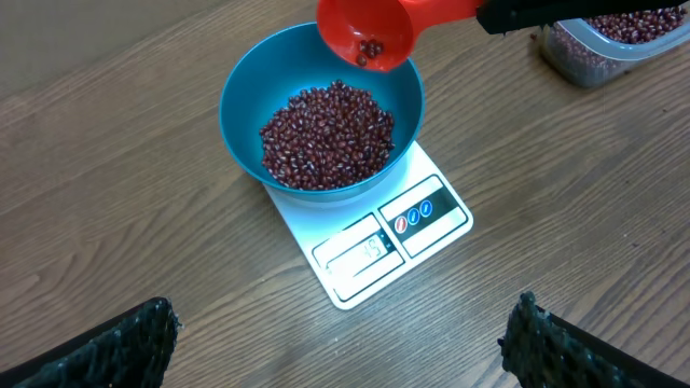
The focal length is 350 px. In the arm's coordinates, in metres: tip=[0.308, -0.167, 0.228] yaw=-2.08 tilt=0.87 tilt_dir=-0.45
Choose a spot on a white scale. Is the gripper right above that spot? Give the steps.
White scale: pixel (368, 236)
Spot straight below the gripper: (360, 340)
Offset right in the picture ≈ 0.009 m
Offset up in the picture ≈ 0.089 m
Picture right, in the arm's axes = (cos(yaw), sin(yaw)) = (cos(-2.08), sin(-2.08)) = (-0.487, -0.873)
Picture up, in the arm's axes = (-sin(yaw), cos(yaw)) = (0.873, -0.487)
Move = offset right × picture right + offset up × picture up = 0.009 × (-0.487, -0.873) + 0.089 × (0.873, -0.487) = (0.073, -0.051) m
Target = tip + move = (0.308, -0.167) + (0.073, -0.051) = (0.381, -0.218) m
Length of the move = √(0.073² + (-0.051)²) = 0.089 m
Lined up (within 0.02 m)? 0.089 ≥ 0.02, so no
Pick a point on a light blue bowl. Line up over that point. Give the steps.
Light blue bowl: pixel (291, 64)
Spot straight below the gripper: (360, 340)
Offset right in the picture ≈ -0.064 m
Offset up in the picture ≈ 0.245 m
Picture right, in the arm's axes = (cos(yaw), sin(yaw)) = (cos(-2.08), sin(-2.08)) = (-0.487, -0.873)
Picture up, in the arm's axes = (-sin(yaw), cos(yaw)) = (0.873, -0.487)
Move = offset right × picture right + offset up × picture up = -0.064 × (-0.487, -0.873) + 0.245 × (0.873, -0.487) = (0.245, -0.063) m
Target = tip + move = (0.308, -0.167) + (0.245, -0.063) = (0.553, -0.230) m
Length of the move = √(0.245² + (-0.063)²) = 0.253 m
Lined up before the move (within 0.02 m)? 0.253 ≥ 0.02, so no
